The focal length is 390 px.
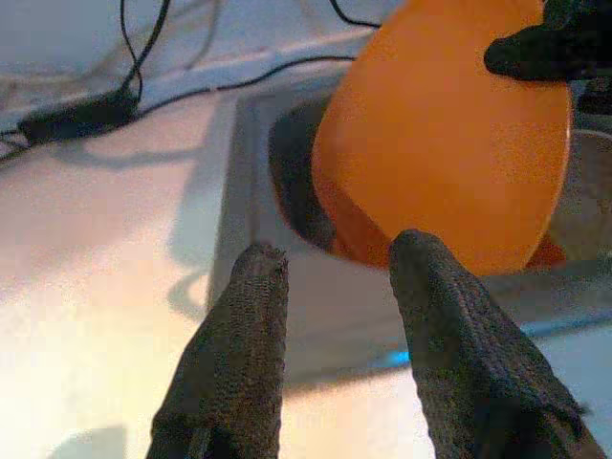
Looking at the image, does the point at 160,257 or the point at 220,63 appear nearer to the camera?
the point at 160,257

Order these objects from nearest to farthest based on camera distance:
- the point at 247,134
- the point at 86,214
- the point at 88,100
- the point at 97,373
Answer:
the point at 97,373, the point at 86,214, the point at 247,134, the point at 88,100

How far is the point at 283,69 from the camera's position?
50.5cm

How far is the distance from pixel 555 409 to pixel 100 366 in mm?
178

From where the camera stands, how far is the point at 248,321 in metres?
0.069

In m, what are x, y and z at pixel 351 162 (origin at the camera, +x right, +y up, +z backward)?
(0.038, 0.066, -0.355)

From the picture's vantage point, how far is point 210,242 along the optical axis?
0.761 ft

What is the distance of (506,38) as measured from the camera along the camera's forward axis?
9.06 inches

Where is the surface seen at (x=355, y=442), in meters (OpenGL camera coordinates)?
(0.015, -0.069, -0.128)

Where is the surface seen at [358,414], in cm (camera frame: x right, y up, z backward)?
(1.7, -6.3, -13.5)

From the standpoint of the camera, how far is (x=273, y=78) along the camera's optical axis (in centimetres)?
50.1

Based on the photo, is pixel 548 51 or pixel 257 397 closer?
pixel 257 397

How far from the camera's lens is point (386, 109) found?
0.334 metres

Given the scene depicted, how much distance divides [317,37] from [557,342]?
460mm

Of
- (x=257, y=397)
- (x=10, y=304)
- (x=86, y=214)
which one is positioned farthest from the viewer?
(x=86, y=214)

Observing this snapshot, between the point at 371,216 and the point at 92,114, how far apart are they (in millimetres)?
360

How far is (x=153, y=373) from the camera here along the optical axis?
0.165 meters

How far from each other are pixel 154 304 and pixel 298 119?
0.953 ft

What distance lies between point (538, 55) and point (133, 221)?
27.0 centimetres

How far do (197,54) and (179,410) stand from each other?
0.511 metres

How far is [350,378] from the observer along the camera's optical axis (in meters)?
0.145

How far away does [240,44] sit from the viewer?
19.06 inches

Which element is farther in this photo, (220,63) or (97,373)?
(220,63)
